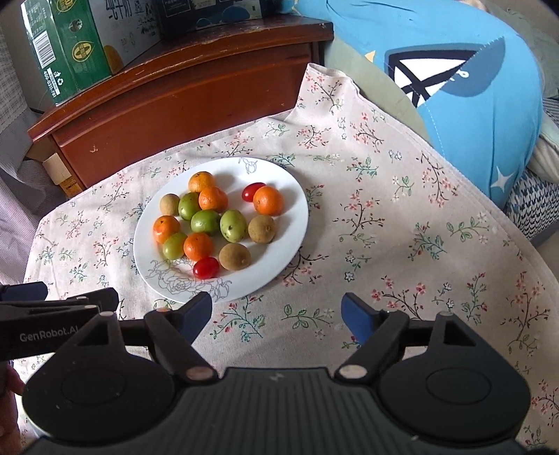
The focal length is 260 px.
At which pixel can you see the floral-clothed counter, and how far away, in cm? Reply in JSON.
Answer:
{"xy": [401, 245], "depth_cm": 24.4}

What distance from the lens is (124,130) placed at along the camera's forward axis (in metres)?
0.33

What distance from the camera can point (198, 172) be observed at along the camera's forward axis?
1.005 feet

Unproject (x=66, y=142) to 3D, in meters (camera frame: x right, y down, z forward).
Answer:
(-0.336, -0.150, 0.295)

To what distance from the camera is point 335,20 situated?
254 mm

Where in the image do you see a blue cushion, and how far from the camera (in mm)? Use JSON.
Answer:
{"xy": [471, 98], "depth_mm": 135}

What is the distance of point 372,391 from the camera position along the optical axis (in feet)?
0.16

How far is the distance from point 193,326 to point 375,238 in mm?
205

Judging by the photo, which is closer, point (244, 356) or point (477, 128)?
point (477, 128)

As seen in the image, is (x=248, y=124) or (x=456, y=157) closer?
(x=456, y=157)

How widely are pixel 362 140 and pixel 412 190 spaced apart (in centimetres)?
10.0

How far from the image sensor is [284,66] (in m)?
0.33

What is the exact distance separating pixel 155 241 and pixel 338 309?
0.693 feet

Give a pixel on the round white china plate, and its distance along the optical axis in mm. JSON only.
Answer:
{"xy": [279, 245], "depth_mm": 254}

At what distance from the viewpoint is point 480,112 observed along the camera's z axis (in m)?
0.13

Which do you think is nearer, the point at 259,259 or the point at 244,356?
the point at 244,356

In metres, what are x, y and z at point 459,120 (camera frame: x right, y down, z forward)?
(0.149, -0.093, 0.157)

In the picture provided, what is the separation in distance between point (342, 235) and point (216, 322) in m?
0.15

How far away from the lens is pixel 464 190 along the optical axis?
0.18 m

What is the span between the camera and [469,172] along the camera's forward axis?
16.9 cm
